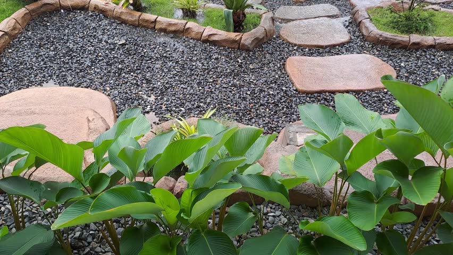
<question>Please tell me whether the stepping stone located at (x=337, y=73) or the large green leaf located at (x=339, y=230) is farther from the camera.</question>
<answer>The stepping stone.</answer>
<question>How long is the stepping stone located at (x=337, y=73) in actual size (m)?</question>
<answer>Approximately 0.69 metres.</answer>
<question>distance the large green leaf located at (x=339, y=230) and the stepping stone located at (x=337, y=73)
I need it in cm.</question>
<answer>Approximately 196 centimetres.</answer>
